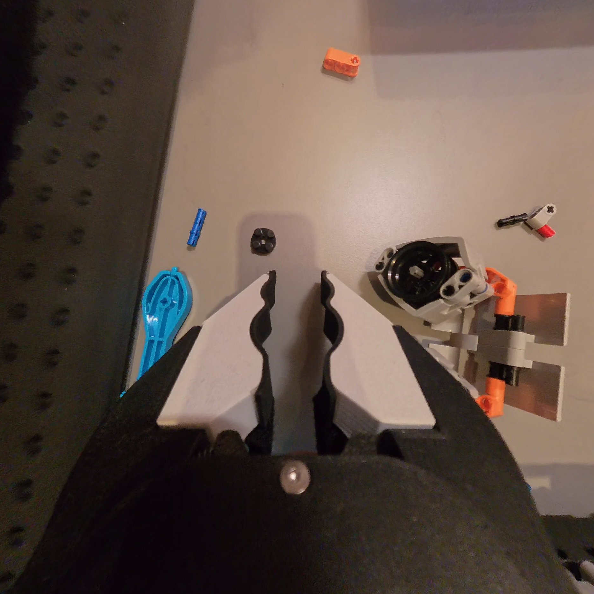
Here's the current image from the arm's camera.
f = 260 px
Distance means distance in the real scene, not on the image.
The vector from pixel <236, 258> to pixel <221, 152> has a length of 2.8 in.
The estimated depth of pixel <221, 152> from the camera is 6.7 in.
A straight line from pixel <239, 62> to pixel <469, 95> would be 6.2 in long.
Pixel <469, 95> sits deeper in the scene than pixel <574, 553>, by 2.2 in.
